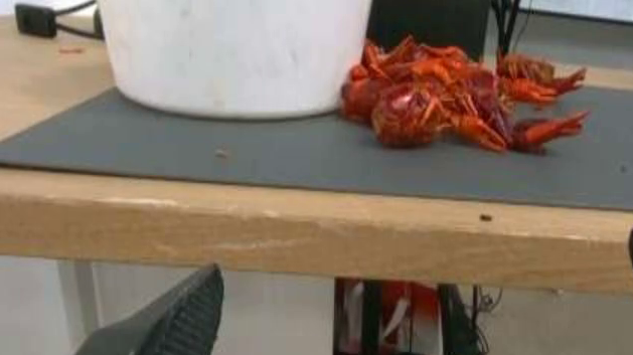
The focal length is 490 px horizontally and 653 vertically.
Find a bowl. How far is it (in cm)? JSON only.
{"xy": [220, 19], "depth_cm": 29.9}
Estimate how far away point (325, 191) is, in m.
0.239
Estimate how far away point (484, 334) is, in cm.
166.2
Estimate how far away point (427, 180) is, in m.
0.262
